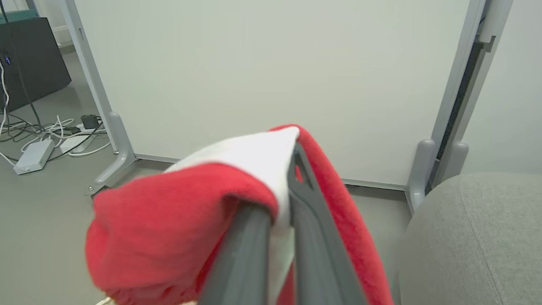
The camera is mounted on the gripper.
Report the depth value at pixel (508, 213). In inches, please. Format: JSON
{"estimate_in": 11.9}
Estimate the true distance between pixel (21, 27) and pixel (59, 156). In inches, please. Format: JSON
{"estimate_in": 40.1}
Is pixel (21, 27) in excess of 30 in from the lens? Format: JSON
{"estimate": true}
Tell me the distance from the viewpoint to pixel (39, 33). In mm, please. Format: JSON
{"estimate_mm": 1605}
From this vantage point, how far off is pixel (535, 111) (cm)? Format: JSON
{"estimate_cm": 52.7}
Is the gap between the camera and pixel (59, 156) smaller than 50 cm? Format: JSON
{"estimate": false}
